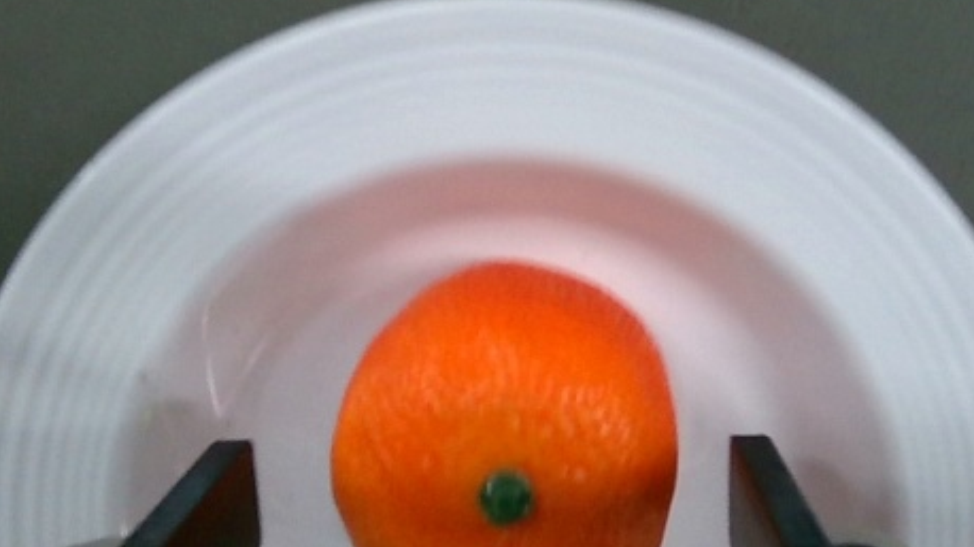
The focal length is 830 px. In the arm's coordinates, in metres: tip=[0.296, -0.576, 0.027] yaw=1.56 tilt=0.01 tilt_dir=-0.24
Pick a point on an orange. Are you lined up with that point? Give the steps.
Orange: at (507, 450)
Spot straight below the gripper: (496, 493)
Error right in the picture ≈ 0.005 m
Error up in the picture ≈ 0.021 m
Picture right, in the arm's axes = (cos(yaw), sin(yaw)) = (cos(1.56), sin(1.56)) = (0.011, 1.000)
Picture up, in the arm's axes = (-sin(yaw), cos(yaw)) = (-1.000, 0.011)
Move = error right × picture right + error up × picture up = 0.005 × (0.011, 1.000) + 0.021 × (-1.000, 0.011) = (-0.021, 0.005) m
New position = tip + move = (0.296, -0.576) + (-0.021, 0.005) = (0.275, -0.571) m
Distance to move = √((-0.021)² + 0.005²) = 0.022 m
Lined up (within 0.02 m)? 0.022 ≥ 0.02, so no
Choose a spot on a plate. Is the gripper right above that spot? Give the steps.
Plate: at (198, 294)
Spot straight below the gripper: (496, 493)
Error right in the picture ≈ -0.059 m
Error up in the picture ≈ 0.039 m
Picture right, in the arm's axes = (cos(yaw), sin(yaw)) = (cos(1.56), sin(1.56)) = (0.011, 1.000)
Picture up, in the arm's axes = (-sin(yaw), cos(yaw)) = (-1.000, 0.011)
Move = error right × picture right + error up × picture up = -0.059 × (0.011, 1.000) + 0.039 × (-1.000, 0.011) = (-0.040, -0.059) m
New position = tip + move = (0.296, -0.576) + (-0.040, -0.059) = (0.256, -0.635) m
Distance to move = √((-0.040)² + (-0.059)²) = 0.071 m
Lined up (within 0.02 m)? 0.071 ≥ 0.02, so no
